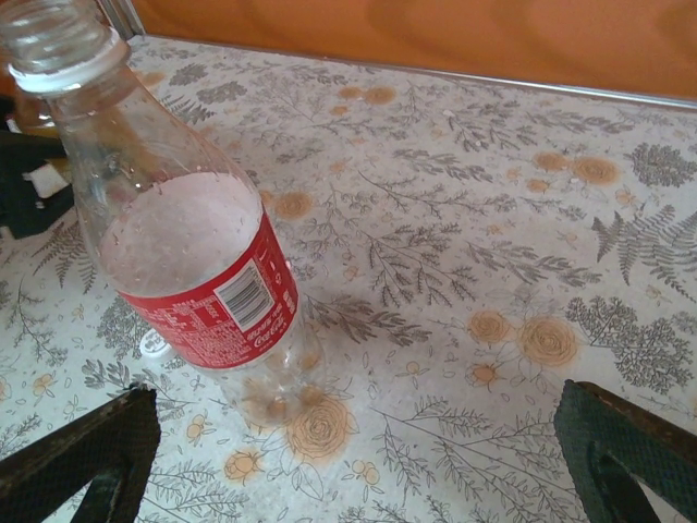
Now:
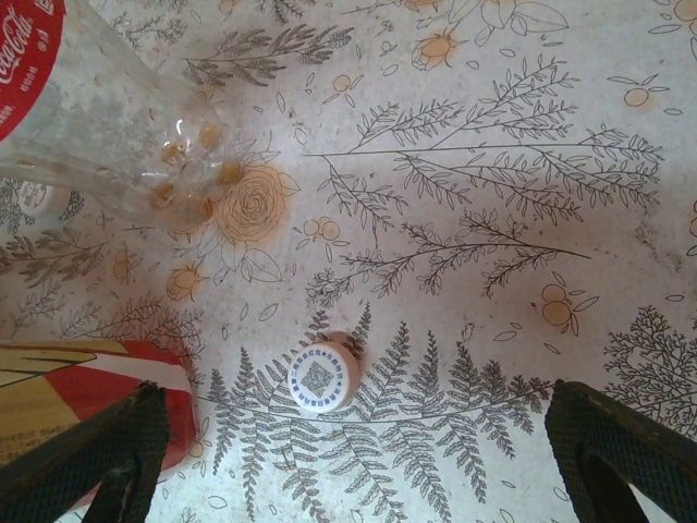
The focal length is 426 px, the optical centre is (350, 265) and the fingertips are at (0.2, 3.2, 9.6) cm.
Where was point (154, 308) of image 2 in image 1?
[208, 477]
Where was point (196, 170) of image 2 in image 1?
[287, 382]
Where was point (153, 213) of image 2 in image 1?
[240, 398]
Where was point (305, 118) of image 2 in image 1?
[380, 380]
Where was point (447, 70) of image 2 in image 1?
[487, 393]
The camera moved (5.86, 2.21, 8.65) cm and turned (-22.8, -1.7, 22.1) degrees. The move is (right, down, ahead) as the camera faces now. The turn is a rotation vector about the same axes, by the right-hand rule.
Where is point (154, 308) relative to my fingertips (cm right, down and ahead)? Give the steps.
In image 1: (208, 477)
Lens distortion: small
With the camera's turn undone = (208, 477) rotated by (22.8, 1.7, -22.1) degrees = (286, 325)
Disparity in x = 286 - 154 = 132 px
Pixels from centre = 286 - 350 = -64 px
Depth = (focal length · move right - pixels from centre · move ahead) / disparity = (426 · 5.86 - (-64) · 8.65) / 132 = (2496.36 - (-553.6)) / 132 = 3049.96 / 132 = 23.1 cm
Right of the camera = (x - centre x) · depth / focal length = (154 - 350) · 23.1 / 426 = -10.6 cm
Down from the camera = (y - centre y) · depth / focal length = (308 - 265) · 23.1 / 426 = 2.3 cm
Offset = (right, down, depth) - fingertips = (-10.6, 2.3, 23.1) - (0.2, 3.2, 9.6) = (-10.8, -0.9, 13.5) cm
Is that point where the fingertips would close? no
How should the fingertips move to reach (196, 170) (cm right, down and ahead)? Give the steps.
In image 1: (287, 382)
Lens distortion: small
With the camera's turn undone = (287, 382) rotated by (22.8, 1.7, -22.1) degrees = (317, 225)
Disparity in x = 317 - 196 = 121 px
Pixels from centre = 317 - 350 = -33 px
Depth = (focal length · move right - pixels from centre · move ahead) / disparity = (426 · 5.86 - (-33) · 8.65) / 121 = (2496.36 - (-285.45)) / 121 = 2781.81 / 121 = 23.0 cm
Right of the camera = (x - centre x) · depth / focal length = (196 - 350) · 23.0 / 426 = -8.3 cm
Down from the camera = (y - centre y) · depth / focal length = (170 - 265) · 23.0 / 426 = -5.1 cm
Offset = (right, down, depth) - fingertips = (-8.3, -5.1, 23.0) - (0.2, 3.2, 9.6) = (-8.5, -8.3, 13.4) cm
Is that point where the fingertips would close? no
